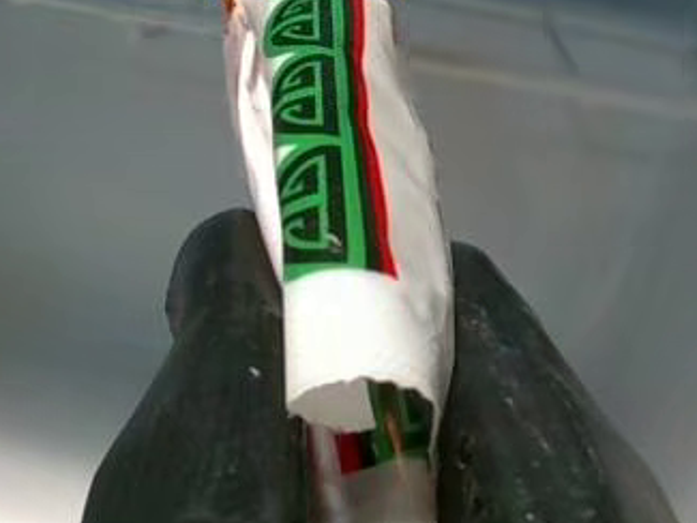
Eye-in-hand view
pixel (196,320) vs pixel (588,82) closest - Pixel (196,320)
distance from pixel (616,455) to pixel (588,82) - 0.214 metres
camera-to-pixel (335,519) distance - 0.065 metres
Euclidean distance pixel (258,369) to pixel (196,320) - 0.008 metres
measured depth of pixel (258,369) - 0.065 metres
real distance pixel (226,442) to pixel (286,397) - 0.006 metres
